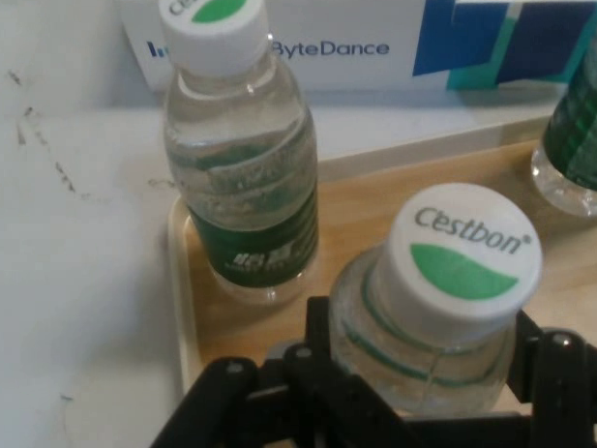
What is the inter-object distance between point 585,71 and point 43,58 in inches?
14.03

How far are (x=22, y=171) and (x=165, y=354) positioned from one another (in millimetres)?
161

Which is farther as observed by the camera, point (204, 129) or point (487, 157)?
point (487, 157)

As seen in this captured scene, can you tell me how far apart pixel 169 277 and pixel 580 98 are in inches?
9.25

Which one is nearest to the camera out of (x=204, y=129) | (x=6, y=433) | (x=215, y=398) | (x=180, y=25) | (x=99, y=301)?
(x=215, y=398)

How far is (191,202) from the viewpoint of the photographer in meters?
0.23

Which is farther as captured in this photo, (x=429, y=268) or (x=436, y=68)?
(x=436, y=68)

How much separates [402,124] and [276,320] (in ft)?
0.52

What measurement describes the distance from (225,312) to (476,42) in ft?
0.73

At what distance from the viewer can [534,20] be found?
0.34 meters

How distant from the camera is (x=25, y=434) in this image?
11.83 inches

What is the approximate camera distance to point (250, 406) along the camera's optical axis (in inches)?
5.00

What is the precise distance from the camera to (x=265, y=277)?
0.905ft

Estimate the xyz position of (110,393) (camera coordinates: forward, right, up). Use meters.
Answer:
(0.309, -0.098, -0.089)

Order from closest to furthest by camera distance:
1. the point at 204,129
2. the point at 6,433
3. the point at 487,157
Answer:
1. the point at 204,129
2. the point at 6,433
3. the point at 487,157

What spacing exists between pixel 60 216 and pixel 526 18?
30.2 cm

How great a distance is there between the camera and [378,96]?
1.304ft

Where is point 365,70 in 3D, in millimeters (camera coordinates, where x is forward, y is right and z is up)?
(383, 44, 101)

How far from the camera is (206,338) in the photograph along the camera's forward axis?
0.32 meters

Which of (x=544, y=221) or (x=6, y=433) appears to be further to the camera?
(x=544, y=221)

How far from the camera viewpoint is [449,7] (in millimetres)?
337

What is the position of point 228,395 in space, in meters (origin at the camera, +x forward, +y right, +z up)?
(0.121, -0.014, -0.035)

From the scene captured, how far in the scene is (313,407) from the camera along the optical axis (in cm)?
11.7
